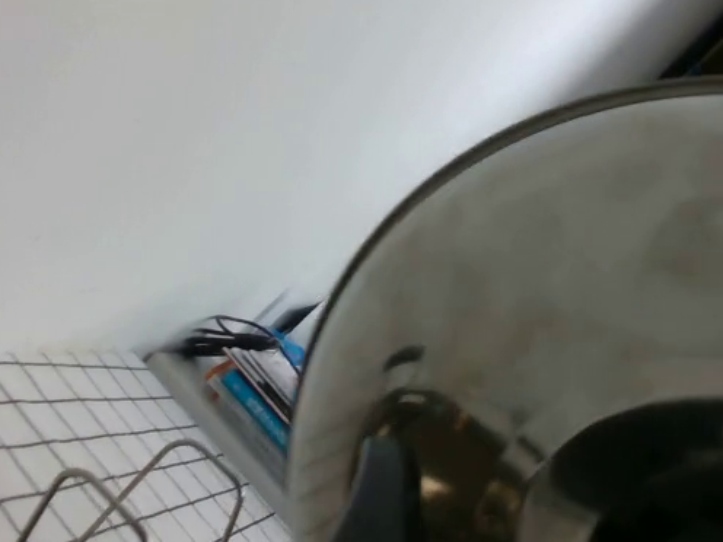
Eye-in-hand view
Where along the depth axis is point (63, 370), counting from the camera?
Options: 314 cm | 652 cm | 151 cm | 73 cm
73 cm
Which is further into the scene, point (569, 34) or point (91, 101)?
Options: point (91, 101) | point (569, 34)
point (569, 34)
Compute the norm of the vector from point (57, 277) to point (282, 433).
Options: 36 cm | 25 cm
36 cm
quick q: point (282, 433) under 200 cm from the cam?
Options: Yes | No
Yes
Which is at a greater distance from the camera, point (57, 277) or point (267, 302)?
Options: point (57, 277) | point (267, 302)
point (267, 302)
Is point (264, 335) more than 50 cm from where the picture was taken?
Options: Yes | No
Yes
